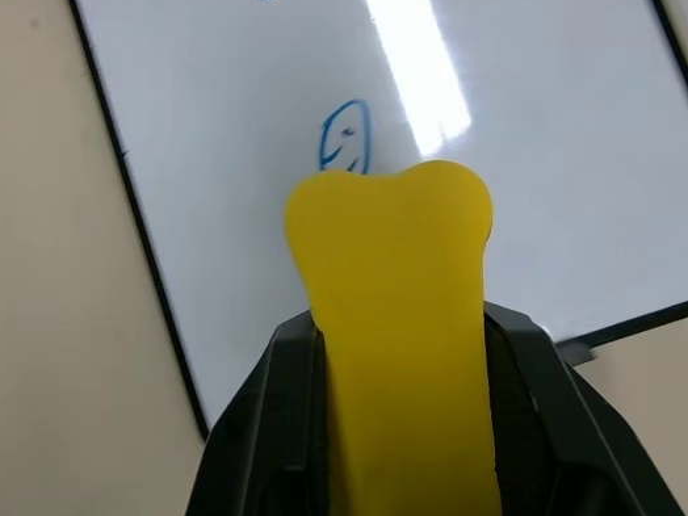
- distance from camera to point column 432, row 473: 75mm
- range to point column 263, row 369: 74mm
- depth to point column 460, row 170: 92mm
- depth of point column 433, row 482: 75mm
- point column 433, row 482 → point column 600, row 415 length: 26mm
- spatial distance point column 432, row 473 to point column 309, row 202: 48mm
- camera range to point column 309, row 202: 91mm
